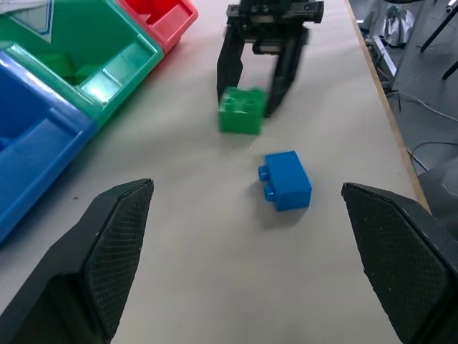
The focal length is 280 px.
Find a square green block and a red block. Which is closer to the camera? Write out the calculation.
Square green block: pixel (242, 107), depth ≈ 20.4 cm
Red block: pixel (164, 19), depth ≈ 29.8 cm
Compare the depths: 20.4 < 29.8
Closer to the camera: square green block
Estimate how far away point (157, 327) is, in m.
0.117
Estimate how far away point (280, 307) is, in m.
0.120
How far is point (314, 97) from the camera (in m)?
0.239
